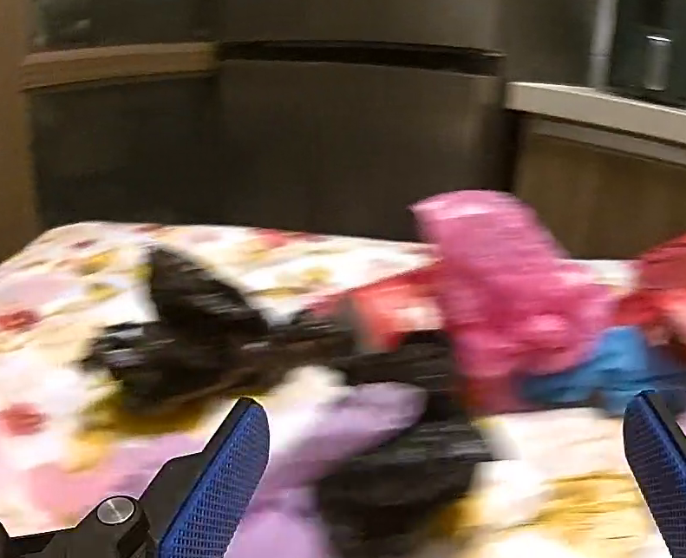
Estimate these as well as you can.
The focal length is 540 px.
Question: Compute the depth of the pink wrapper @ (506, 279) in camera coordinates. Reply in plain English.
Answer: I'd say 259 millimetres.

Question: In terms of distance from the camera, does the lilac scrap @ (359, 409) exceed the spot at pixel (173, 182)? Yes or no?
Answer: no

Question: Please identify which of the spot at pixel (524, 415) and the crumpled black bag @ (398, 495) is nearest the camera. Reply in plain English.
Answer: The nearer one is the crumpled black bag @ (398, 495).

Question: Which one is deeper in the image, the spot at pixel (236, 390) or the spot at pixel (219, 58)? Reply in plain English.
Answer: The spot at pixel (219, 58), by depth.

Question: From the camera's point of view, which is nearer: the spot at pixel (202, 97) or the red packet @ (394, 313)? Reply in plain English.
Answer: The red packet @ (394, 313) is nearer.

